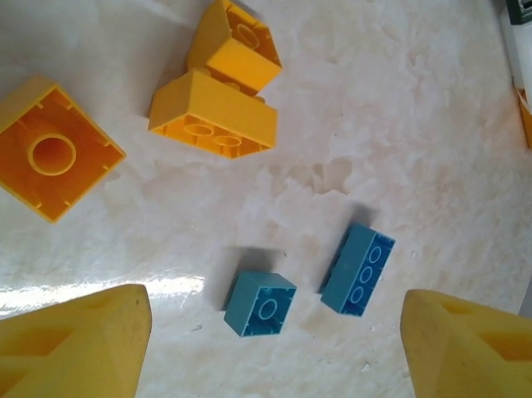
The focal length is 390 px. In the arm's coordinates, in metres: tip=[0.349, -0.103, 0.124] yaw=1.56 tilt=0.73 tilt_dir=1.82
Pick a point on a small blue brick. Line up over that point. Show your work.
Small blue brick: pixel (262, 302)
Spot straight below the gripper: (117, 187)
Gap right in the image: about 0.067 m
Gap up in the image: about -0.079 m
Image right, in the arm's axes = (cos(yaw), sin(yaw)) = (cos(1.56), sin(1.56)) = (0.011, 1.000)
Image up, in the arm's axes = (-sin(yaw), cos(yaw)) = (-1.000, 0.011)
Move = gap right * image right + gap up * image up = 0.067 * (0.011, 1.000) + (-0.079) * (-1.000, 0.011) = (0.080, 0.066) m
Target = tip + move = (0.349, -0.103) + (0.080, 0.066) = (0.429, -0.037) m
Length of the move = sqrt(0.080^2 + 0.066^2) = 0.104 m
Lined up before the move (within 0.02 m)? 0.104 >= 0.02, so no
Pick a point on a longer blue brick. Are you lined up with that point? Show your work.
Longer blue brick: pixel (357, 270)
Spot straight below the gripper: (117, 187)
Gap right in the image: about 0.148 m
Gap up in the image: about -0.088 m
Image right, in the arm's axes = (cos(yaw), sin(yaw)) = (cos(1.56), sin(1.56)) = (0.011, 1.000)
Image up, in the arm's axes = (-sin(yaw), cos(yaw)) = (-1.000, 0.011)
Move = gap right * image right + gap up * image up = 0.148 * (0.011, 1.000) + (-0.088) * (-1.000, 0.011) = (0.090, 0.147) m
Target = tip + move = (0.349, -0.103) + (0.090, 0.147) = (0.439, 0.044) m
Length of the move = sqrt(0.090^2 + 0.147^2) = 0.172 m
Lined up (within 0.02 m)? 0.172 >= 0.02, so no
